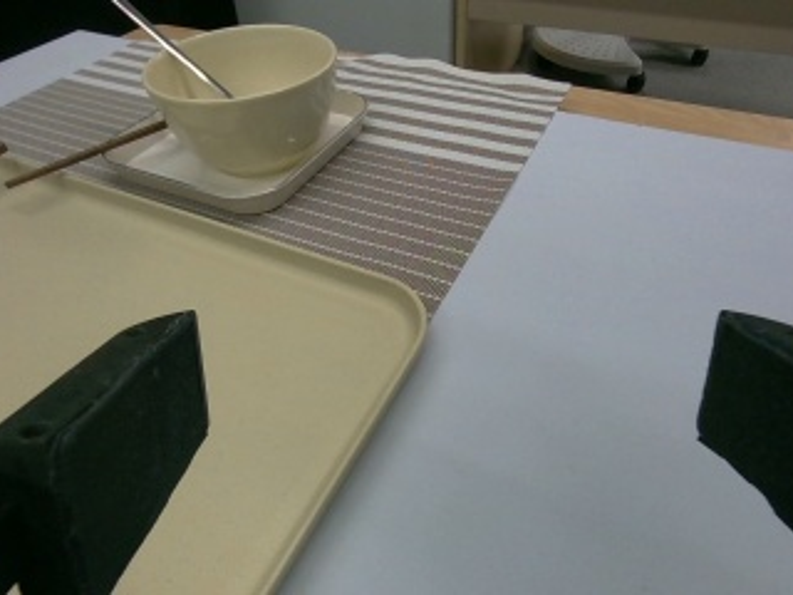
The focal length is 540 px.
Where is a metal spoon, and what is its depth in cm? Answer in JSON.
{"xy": [172, 48], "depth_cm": 35.2}
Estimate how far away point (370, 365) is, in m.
0.24
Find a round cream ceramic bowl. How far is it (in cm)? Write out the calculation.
Location: (249, 132)
Edge pixels: (154, 100), (330, 100)
Apparent size = 330 − 154 = 176 px
Real size ≈ 10.2 cm
Distance = focal length × real size / apparent size = 540 × 10.2 / 176 = 31.3 cm
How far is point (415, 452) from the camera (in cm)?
21.5
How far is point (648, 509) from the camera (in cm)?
19.5
